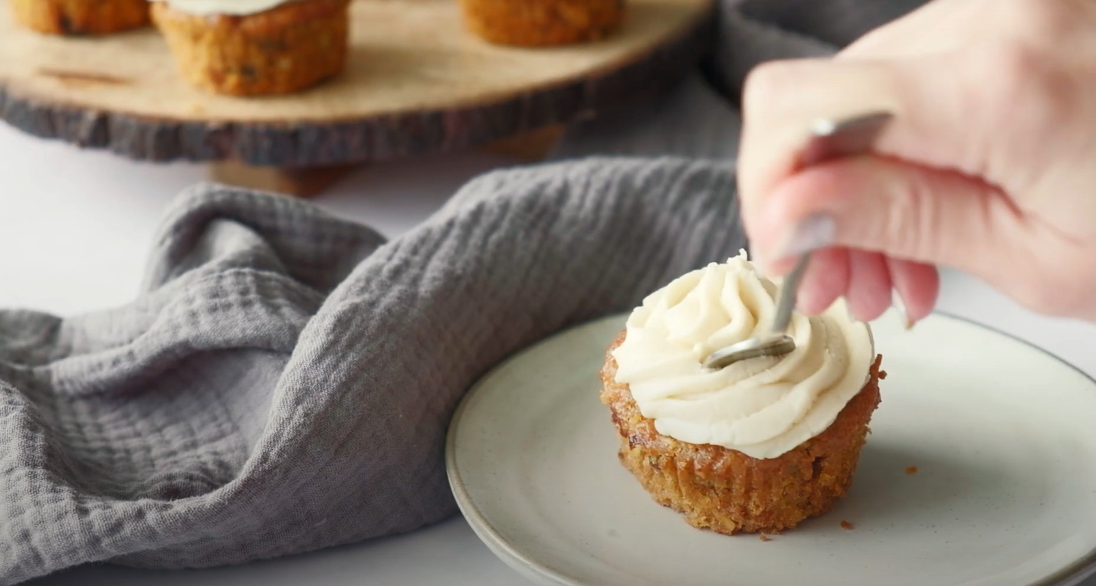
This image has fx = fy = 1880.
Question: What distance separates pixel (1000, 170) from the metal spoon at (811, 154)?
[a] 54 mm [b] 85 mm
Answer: [a]

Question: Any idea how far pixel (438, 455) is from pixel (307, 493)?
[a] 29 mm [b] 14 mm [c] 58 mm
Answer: [c]

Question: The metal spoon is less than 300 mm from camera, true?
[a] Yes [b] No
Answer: [b]

